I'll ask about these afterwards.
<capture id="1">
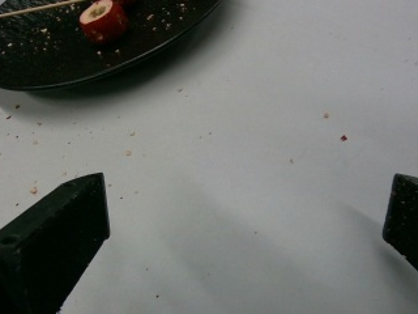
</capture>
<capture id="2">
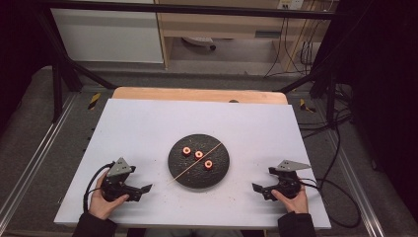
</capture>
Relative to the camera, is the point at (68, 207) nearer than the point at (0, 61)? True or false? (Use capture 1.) true
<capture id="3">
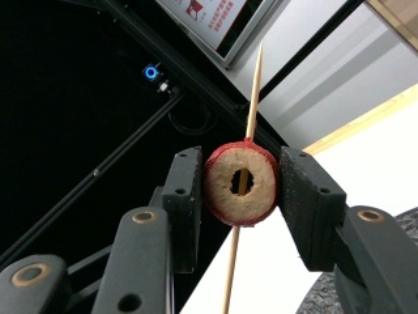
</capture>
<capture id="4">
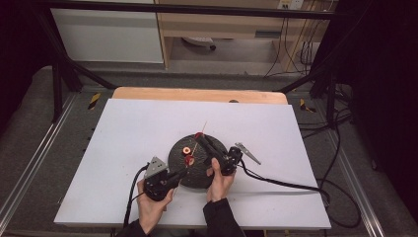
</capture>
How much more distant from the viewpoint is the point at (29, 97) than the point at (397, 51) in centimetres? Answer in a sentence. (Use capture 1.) The point at (29, 97) is 5.2 centimeters farther back.
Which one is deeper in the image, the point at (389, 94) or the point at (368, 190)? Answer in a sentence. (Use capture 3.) I think the point at (389, 94).
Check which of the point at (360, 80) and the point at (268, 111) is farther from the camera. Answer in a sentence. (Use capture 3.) The point at (268, 111) is further away.
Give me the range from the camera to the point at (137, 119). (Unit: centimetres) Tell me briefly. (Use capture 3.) About 133.0 centimeters.
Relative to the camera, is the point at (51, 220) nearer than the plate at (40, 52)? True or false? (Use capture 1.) true
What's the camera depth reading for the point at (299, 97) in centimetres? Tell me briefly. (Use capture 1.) 14.8 centimeters from the camera.
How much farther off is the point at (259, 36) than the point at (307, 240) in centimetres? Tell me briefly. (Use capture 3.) About 138.3 centimeters further away.
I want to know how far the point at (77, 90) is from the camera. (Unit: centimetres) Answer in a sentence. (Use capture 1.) Its depth is about 19.6 centimeters.
